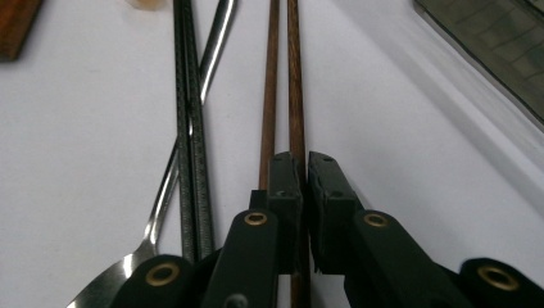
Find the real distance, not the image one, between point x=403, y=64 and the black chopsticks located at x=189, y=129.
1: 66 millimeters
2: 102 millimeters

2

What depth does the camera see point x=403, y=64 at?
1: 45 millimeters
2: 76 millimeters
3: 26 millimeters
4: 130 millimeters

4

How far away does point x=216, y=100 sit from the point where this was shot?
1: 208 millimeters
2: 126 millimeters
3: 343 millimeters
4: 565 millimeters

2

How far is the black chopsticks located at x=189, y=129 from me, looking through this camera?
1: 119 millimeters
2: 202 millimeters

1

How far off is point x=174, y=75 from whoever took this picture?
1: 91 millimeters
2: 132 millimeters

2

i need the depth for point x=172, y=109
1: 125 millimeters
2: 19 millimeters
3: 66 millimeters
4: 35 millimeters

1

